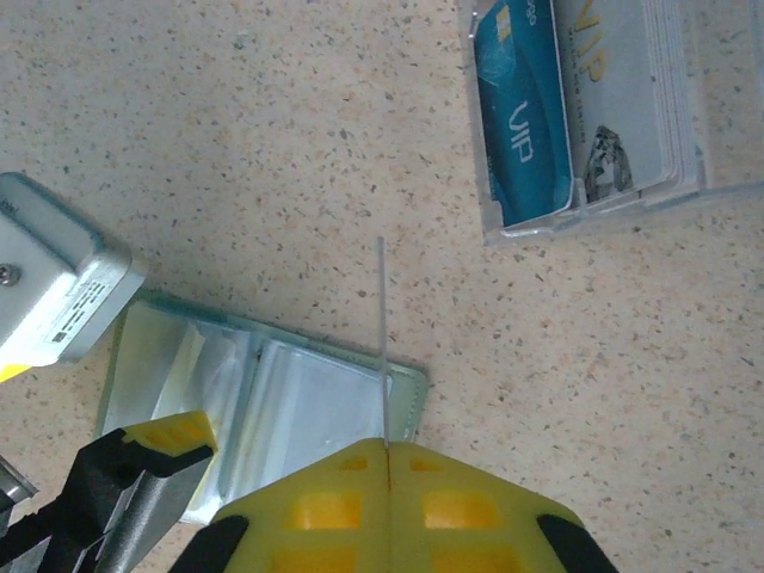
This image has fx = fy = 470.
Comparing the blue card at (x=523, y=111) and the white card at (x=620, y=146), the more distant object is the blue card.
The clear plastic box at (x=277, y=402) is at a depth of 220 millimetres.
